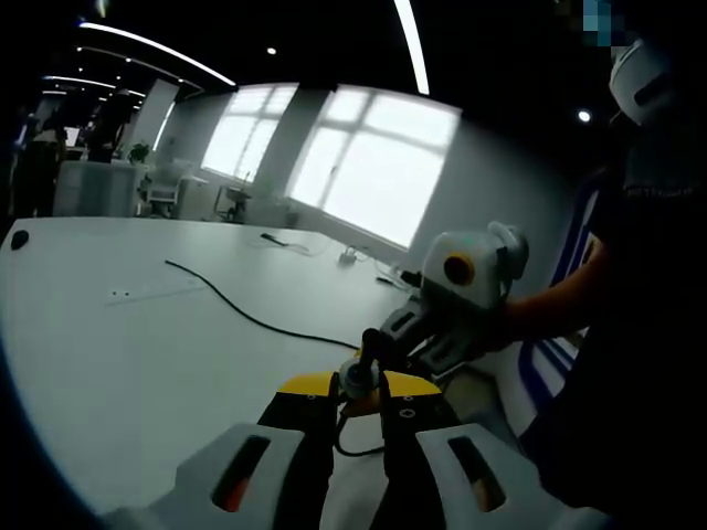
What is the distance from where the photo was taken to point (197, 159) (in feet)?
11.751

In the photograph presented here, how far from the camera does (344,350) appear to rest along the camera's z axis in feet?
1.805

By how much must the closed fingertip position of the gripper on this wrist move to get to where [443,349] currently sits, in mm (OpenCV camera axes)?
(65, 6, 53)

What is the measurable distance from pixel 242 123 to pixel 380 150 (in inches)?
103.99

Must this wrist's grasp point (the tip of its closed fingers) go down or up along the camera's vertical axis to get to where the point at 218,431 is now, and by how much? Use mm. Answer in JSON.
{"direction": "down", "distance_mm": 159}

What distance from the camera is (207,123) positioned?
346.8 centimetres

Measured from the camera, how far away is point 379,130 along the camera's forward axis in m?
2.455

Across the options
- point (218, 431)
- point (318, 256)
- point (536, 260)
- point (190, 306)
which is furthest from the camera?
point (536, 260)

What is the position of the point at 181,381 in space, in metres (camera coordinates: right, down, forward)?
(-0.268, 0.173, 0.249)

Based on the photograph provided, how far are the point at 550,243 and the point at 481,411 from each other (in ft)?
8.109

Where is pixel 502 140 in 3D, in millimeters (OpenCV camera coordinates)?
(1586, -1393, 1928)

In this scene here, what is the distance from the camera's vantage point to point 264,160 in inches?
117.17

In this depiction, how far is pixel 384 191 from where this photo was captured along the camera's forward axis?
2.512 metres

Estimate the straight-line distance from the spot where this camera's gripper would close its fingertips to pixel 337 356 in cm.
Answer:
43.2

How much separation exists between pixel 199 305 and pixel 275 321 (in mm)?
196

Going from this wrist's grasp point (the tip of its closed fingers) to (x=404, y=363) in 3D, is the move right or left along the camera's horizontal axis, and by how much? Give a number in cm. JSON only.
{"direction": "right", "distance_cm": 3.4}

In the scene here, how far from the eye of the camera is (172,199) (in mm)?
2452

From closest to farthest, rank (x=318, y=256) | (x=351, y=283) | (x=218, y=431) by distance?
(x=218, y=431) < (x=351, y=283) < (x=318, y=256)

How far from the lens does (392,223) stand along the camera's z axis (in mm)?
2519

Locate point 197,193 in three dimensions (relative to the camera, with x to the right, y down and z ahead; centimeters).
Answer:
(-237.1, -109.3, 274.3)

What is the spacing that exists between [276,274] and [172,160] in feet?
9.947

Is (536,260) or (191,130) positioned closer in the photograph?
(536,260)

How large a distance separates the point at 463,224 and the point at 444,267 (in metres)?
2.297

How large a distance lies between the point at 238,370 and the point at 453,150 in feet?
8.609

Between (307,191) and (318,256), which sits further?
(307,191)

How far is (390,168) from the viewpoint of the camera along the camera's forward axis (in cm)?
246.0

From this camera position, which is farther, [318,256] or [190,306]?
[318,256]
